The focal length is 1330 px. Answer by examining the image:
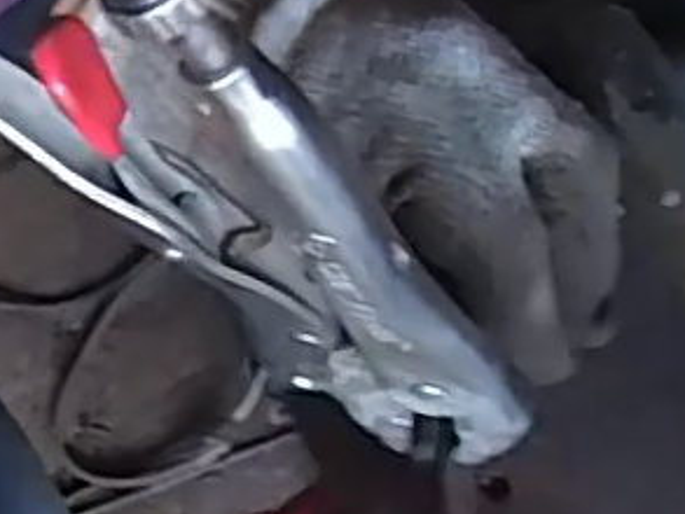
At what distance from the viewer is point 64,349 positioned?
1.312m

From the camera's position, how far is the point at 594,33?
36.4 cm

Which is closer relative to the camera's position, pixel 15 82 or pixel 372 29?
pixel 15 82

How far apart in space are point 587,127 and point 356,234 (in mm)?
121

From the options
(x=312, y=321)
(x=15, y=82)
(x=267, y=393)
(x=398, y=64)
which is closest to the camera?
(x=15, y=82)

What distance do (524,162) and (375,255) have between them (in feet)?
0.327

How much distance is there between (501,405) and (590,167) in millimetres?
72

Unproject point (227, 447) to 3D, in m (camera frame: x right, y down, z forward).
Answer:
(-0.104, 0.173, 1.225)

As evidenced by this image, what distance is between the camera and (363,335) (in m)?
0.263

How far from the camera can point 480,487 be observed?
0.346 metres

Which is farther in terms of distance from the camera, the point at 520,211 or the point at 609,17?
the point at 609,17

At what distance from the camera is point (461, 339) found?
27.3cm

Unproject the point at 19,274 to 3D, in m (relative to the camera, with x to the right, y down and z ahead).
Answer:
(-0.336, 0.018, 1.392)

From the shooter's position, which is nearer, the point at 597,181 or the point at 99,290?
the point at 597,181

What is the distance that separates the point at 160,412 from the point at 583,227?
0.963 meters

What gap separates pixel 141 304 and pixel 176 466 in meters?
0.174

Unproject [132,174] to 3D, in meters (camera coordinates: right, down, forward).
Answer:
(-0.035, -0.014, 0.224)

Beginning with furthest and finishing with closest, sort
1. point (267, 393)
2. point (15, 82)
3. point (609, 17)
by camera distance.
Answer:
point (267, 393) → point (609, 17) → point (15, 82)

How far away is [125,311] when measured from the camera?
131.1 cm

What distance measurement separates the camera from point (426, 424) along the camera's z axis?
0.321 m

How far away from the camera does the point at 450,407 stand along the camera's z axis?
11.74 inches

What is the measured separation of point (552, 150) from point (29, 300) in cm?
105.8

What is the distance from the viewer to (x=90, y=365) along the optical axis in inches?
51.61
